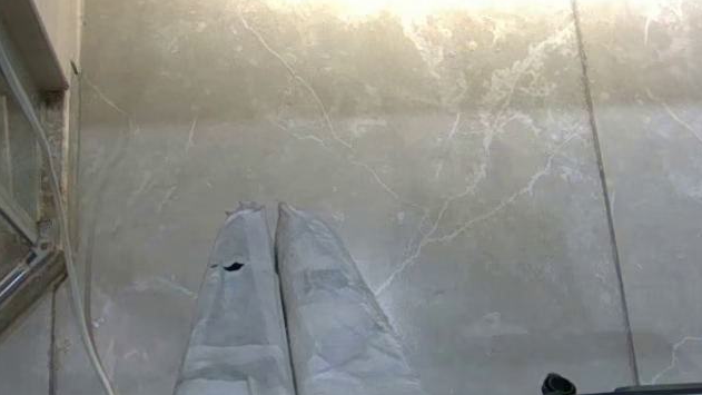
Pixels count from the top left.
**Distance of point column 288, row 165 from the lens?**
81.1 centimetres

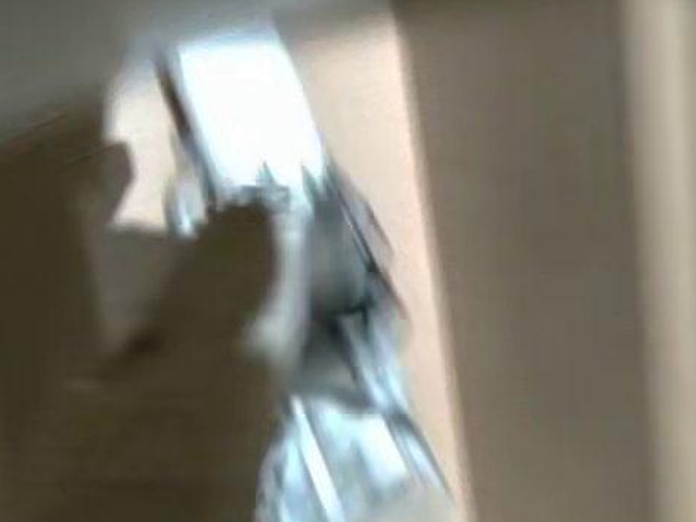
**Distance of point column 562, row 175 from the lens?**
27.5 centimetres

